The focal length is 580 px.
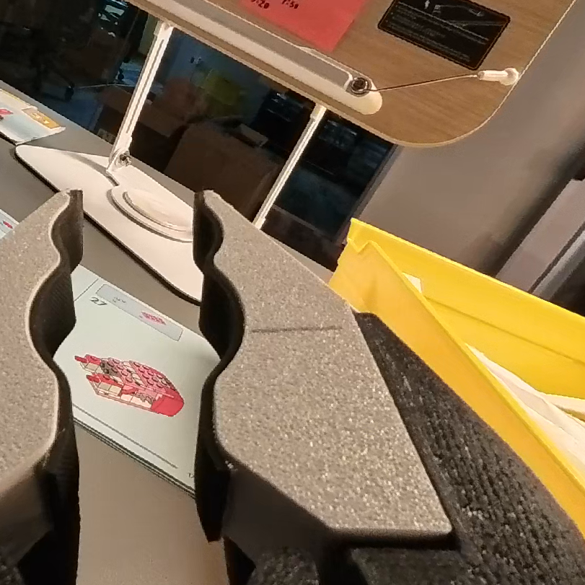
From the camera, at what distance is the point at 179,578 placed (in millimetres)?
197

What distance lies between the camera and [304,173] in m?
4.321

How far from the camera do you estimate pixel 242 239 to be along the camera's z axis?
0.376ft

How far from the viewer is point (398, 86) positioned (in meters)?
0.406

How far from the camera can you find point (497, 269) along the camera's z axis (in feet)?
14.037
